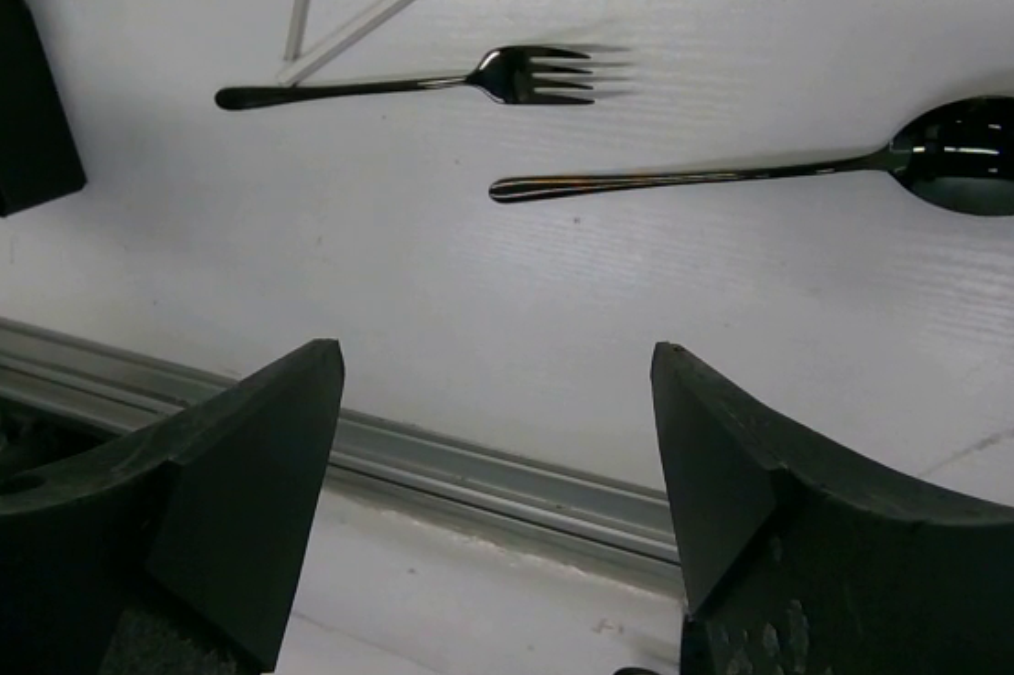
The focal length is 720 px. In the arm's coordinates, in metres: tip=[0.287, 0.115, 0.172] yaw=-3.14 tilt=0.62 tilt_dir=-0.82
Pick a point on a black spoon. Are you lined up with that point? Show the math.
Black spoon: at (983, 156)
Where the gripper would land, going straight down: (686, 163)
Error right in the image ≈ 0.095 m
Error up in the image ≈ 0.020 m
Image right, in the arm's axes = (cos(yaw), sin(yaw)) = (cos(-3.14), sin(-3.14)) = (-1.000, -0.002)
Image up, in the arm's axes = (-sin(yaw), cos(yaw)) = (0.002, -1.000)
Move = error right × image right + error up × image up = 0.095 × (-1.000, -0.002) + 0.020 × (0.002, -1.000) = (-0.095, -0.020) m
Goal = tip + move = (0.287, 0.115) + (-0.095, -0.020) = (0.192, 0.095) m
Distance to move = √((-0.095)² + (-0.020)²) = 0.097 m
Lined up (within 0.02 m)? 0.097 ≥ 0.02, so no
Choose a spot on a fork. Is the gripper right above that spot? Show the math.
Fork: at (515, 74)
Where the gripper would land, going straight down: (686, 163)
Error right in the image ≈ -0.071 m
Error up in the image ≈ 0.029 m
Image right, in the arm's axes = (cos(yaw), sin(yaw)) = (cos(-3.14), sin(-3.14)) = (-1.000, -0.002)
Image up, in the arm's axes = (-sin(yaw), cos(yaw)) = (0.002, -1.000)
Move = error right × image right + error up × image up = -0.071 × (-1.000, -0.002) + 0.029 × (0.002, -1.000) = (0.071, -0.029) m
Goal = tip + move = (0.287, 0.115) + (0.071, -0.029) = (0.358, 0.086) m
Distance to move = √(0.071² + (-0.029)²) = 0.077 m
Lined up (within 0.02 m)? 0.077 ≥ 0.02, so no
